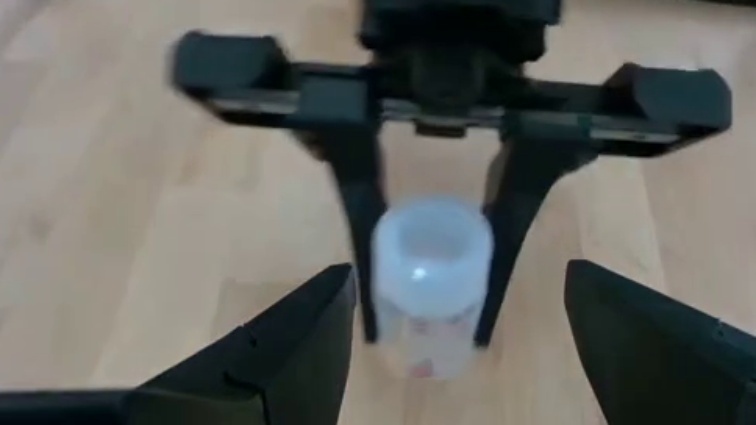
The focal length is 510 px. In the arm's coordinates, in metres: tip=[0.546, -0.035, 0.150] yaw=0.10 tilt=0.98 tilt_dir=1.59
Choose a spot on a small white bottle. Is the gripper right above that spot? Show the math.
Small white bottle: pixel (433, 239)
Going straight down, the gripper lands at: (399, 421)
Gap right in the image: about -0.002 m
Gap up in the image: about 0.024 m
Image right, in the arm's axes = (cos(yaw), sin(yaw)) = (cos(0.10), sin(0.10)) = (0.995, 0.100)
Image up, in the arm's axes = (-sin(yaw), cos(yaw)) = (-0.100, 0.995)
Move = gap right * image right + gap up * image up = -0.002 * (0.995, 0.100) + 0.024 * (-0.100, 0.995) = (-0.004, 0.024) m
New position = tip + move = (0.546, -0.035) + (-0.004, 0.024) = (0.542, -0.011) m
Length of the move = sqrt((-0.004)^2 + 0.024^2) = 0.024 m
Lined up (within 0.02 m)? 0.024 >= 0.02, so no
